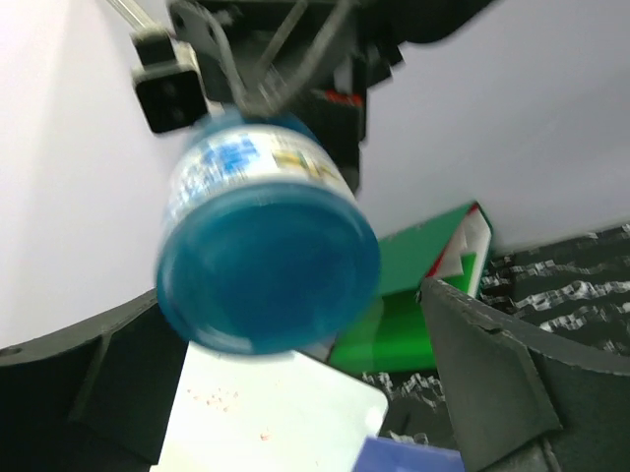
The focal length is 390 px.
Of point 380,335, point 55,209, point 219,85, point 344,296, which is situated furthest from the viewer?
point 380,335

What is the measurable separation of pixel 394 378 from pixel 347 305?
59.1 cm

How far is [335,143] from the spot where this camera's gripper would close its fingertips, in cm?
8.9

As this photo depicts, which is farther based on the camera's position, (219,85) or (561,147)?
(561,147)

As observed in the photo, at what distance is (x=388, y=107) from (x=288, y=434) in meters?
0.567

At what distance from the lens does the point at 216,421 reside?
0.570 m

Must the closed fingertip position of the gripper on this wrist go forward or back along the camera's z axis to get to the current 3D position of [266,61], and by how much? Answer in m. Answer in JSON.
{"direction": "forward", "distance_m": 0.019}

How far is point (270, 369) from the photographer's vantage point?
0.622 m

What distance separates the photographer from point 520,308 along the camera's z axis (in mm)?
566

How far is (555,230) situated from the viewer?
2.298 ft

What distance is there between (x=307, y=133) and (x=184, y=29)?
0.108 m

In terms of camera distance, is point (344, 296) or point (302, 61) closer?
point (344, 296)

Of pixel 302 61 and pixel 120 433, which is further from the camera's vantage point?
pixel 302 61

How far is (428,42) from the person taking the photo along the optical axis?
0.224 metres

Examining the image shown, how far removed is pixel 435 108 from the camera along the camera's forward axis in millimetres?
656

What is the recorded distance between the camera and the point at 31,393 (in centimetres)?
6.3

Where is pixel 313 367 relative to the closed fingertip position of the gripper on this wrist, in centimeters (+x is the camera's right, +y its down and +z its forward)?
(-0.3, 18.8, 47.2)

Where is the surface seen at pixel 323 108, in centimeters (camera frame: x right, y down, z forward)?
(0.3, -6.5, 19.0)

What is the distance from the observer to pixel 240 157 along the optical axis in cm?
10.6

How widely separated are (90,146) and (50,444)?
75.6cm

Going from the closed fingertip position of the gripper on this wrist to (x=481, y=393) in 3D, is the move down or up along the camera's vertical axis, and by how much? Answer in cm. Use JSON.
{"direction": "down", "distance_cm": 2.2}

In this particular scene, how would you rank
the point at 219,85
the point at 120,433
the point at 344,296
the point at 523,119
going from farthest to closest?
the point at 523,119
the point at 219,85
the point at 344,296
the point at 120,433

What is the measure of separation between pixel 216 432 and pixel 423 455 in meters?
0.299

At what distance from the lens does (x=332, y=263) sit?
0.347 ft

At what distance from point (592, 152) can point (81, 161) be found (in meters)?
0.854

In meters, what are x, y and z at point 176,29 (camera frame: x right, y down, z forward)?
(-0.073, -0.110, 0.198)

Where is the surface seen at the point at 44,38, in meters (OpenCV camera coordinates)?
(-0.496, -0.367, 0.694)
